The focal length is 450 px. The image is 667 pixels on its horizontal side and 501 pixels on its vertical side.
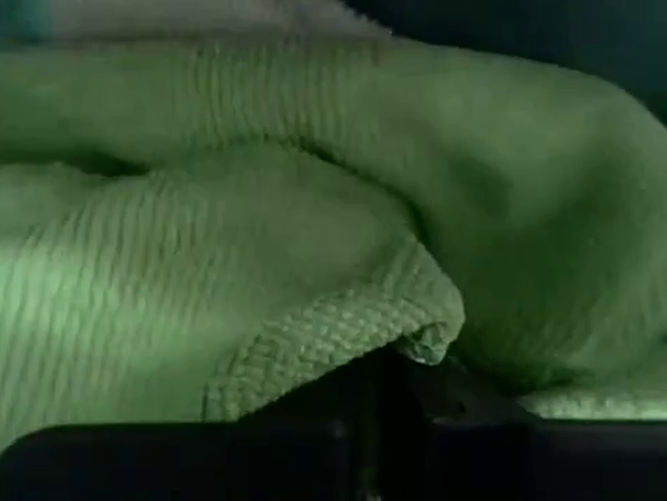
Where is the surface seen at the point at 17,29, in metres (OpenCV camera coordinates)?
(-0.079, -0.055, 0.109)

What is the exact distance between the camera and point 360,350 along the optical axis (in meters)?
0.078

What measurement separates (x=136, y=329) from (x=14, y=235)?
34 millimetres

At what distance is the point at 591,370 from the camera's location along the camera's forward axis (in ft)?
0.331

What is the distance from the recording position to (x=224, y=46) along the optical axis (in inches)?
4.14

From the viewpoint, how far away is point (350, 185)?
0.345 ft

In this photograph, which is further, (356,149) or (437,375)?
(356,149)

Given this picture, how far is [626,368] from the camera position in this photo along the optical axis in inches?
4.11

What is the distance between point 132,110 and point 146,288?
43 millimetres

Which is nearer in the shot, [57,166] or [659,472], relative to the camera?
[659,472]

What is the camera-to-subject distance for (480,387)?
6.8 centimetres

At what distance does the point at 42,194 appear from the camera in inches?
3.94

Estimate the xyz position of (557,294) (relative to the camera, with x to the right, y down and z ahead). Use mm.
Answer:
(50, 10, 101)

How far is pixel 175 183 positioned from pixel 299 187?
28 mm

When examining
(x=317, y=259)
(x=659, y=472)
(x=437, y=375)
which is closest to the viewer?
(x=659, y=472)

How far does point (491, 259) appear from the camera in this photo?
107mm

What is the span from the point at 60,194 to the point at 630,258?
0.127 metres

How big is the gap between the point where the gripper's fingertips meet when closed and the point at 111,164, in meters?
0.075

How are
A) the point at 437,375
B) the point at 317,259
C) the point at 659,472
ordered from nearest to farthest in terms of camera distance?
the point at 659,472 → the point at 437,375 → the point at 317,259

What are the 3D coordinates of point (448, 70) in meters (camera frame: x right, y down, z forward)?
(0.025, -0.040, 0.099)

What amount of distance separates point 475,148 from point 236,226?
5.6 cm

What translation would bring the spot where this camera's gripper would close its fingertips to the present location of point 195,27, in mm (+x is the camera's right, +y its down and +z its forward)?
(-43, -74, 2)

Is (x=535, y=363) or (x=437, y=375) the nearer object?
(x=437, y=375)

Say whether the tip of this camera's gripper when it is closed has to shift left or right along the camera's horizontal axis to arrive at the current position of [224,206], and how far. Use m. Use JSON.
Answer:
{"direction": "left", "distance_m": 0.032}

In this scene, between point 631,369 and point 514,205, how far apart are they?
47 millimetres

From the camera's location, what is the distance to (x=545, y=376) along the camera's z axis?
4.00 inches
